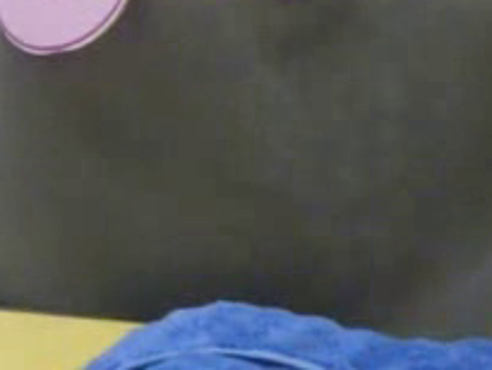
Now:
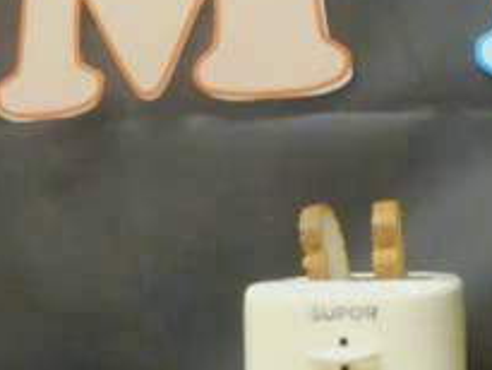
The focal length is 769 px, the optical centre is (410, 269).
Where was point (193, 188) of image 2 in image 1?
[448, 58]
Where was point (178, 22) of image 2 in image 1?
out of view
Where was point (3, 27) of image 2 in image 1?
out of view
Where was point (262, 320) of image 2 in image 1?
out of view
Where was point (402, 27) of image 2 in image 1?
out of view
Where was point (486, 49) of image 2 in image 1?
out of view
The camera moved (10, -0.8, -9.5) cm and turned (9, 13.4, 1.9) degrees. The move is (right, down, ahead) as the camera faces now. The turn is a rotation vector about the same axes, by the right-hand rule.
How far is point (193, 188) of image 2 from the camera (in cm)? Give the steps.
In image 1: (448, 58)
Lens distortion: too large to triangulate
Depth ≈ 76.0 cm
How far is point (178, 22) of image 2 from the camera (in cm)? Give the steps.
In image 1: out of view, so can't triangulate
Depth ≈ 74.0 cm
